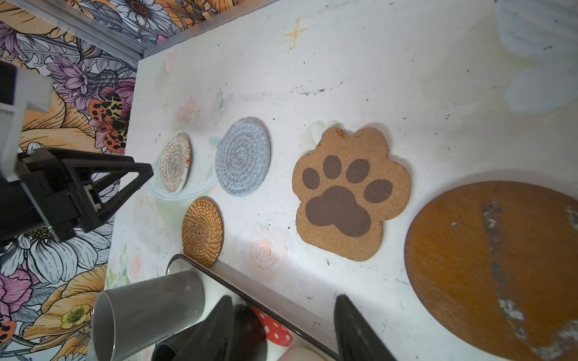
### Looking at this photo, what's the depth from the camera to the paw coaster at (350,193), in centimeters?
20.0

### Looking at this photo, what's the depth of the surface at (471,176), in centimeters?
15.6

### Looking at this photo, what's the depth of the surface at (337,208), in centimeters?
20.6

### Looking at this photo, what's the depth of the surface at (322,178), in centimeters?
21.8

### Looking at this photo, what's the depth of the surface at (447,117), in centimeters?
16.7

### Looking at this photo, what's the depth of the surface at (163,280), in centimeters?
30.0

